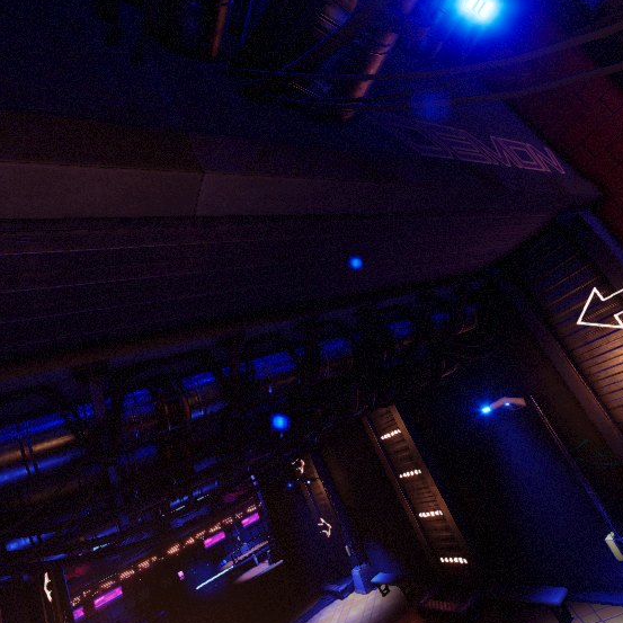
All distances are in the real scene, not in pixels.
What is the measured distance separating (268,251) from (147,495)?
4846 mm

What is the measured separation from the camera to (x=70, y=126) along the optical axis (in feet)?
9.03

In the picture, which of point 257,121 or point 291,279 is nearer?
point 257,121

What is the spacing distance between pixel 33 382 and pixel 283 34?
5.02 meters

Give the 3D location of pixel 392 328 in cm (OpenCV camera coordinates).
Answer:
(204, 44, 896)

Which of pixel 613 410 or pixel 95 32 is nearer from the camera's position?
pixel 95 32

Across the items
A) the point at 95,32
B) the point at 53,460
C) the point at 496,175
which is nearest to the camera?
the point at 95,32

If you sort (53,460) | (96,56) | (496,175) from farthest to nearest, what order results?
(496,175), (53,460), (96,56)

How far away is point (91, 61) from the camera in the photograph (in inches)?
138

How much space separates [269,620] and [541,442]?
18478 millimetres

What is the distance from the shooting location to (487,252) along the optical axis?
8.60 metres

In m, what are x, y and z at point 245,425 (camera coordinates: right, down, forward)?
(-1.33, 2.31, 7.20)

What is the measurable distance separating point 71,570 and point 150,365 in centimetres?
3356

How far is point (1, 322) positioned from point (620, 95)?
12.0 metres

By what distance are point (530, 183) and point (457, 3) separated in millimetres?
4856

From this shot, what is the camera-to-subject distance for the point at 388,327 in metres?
8.95

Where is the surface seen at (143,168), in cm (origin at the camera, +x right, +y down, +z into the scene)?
(-127, -107, 284)

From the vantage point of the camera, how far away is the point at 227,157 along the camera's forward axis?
131 inches

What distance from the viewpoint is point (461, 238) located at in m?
7.02

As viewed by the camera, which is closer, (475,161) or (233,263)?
(233,263)

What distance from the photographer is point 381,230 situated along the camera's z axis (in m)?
5.36

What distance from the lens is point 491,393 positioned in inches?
453

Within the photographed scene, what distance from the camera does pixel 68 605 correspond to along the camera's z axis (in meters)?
21.9
